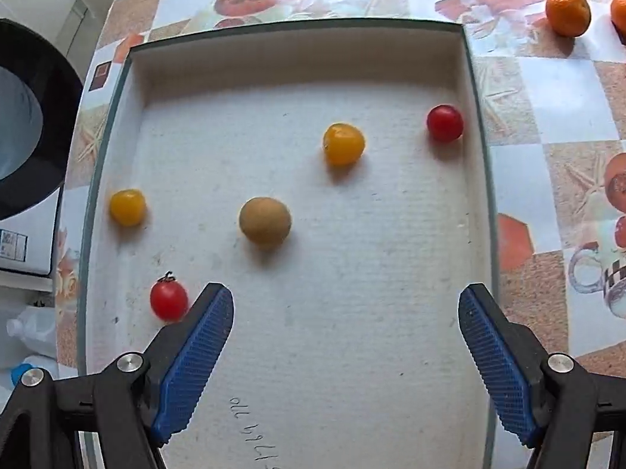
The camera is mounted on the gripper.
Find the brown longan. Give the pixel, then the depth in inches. (265,220), 6.6 inches
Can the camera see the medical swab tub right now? No
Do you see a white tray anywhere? Yes
